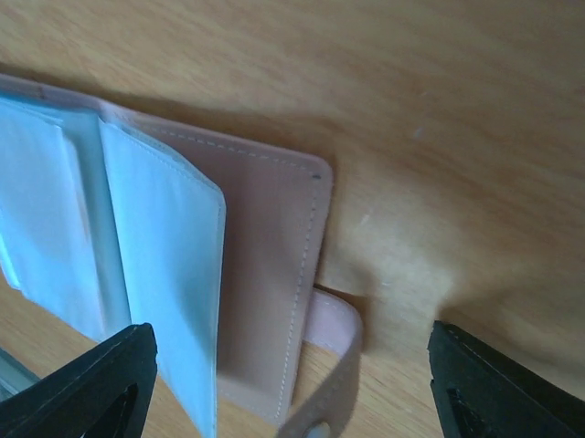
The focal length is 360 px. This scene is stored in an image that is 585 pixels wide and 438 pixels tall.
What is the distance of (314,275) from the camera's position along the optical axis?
10.4 cm

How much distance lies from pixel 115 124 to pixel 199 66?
0.032m

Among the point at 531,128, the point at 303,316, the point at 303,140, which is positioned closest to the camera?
the point at 531,128

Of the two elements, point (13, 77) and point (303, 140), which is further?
point (13, 77)

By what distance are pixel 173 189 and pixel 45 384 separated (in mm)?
47

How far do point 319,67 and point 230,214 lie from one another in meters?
0.049

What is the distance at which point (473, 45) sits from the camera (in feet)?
0.216

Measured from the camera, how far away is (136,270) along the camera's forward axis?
11.9 centimetres

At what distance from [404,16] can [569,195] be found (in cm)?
4.7

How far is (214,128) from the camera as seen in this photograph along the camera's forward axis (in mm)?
97

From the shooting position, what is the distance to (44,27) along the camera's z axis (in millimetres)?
106

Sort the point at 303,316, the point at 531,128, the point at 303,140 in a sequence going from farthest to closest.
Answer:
the point at 303,316 > the point at 303,140 > the point at 531,128

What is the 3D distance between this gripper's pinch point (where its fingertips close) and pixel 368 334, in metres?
0.024

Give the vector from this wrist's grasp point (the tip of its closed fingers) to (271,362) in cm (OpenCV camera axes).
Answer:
(-0.7, 1.8, 3.1)

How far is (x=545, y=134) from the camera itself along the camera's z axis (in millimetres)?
67

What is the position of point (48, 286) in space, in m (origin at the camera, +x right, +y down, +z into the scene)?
(-0.100, 0.029, 0.148)

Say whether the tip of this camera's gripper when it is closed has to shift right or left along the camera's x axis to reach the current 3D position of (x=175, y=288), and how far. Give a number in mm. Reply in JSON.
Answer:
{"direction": "left", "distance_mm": 34}

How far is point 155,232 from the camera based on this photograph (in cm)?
10.1

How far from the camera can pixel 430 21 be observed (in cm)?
6.7

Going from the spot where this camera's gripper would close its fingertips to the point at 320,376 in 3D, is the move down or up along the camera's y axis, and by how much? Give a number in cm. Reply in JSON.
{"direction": "down", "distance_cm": 2.0}

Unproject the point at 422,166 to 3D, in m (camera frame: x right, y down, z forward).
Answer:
(0.029, -0.011, 0.079)

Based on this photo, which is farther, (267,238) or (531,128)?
(267,238)

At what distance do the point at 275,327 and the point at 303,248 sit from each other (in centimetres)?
3.4

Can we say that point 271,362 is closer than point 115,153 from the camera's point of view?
No

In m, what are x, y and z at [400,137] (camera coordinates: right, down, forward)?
(0.024, -0.017, 0.078)

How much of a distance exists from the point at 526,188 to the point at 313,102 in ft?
0.159

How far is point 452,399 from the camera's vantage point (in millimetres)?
83
